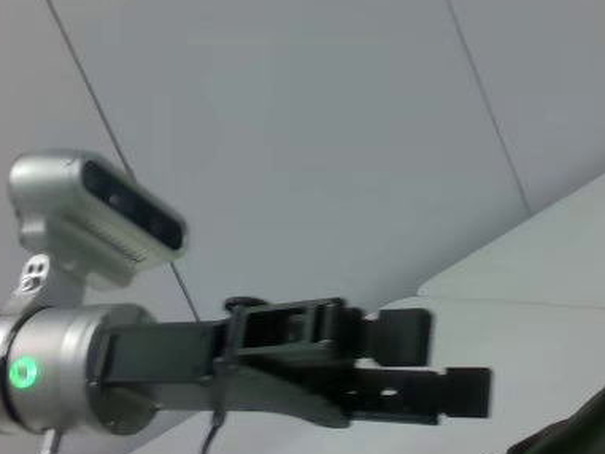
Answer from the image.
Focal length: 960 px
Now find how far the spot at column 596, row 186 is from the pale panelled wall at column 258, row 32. 0.407 meters
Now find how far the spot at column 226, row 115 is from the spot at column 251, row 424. 0.304 meters
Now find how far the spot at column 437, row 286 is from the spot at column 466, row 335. 0.176 meters
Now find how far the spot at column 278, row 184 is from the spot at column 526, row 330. 0.317 meters
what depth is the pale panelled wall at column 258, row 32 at Roughly 0.938 meters from the viewpoint.
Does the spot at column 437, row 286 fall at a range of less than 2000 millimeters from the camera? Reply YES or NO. YES
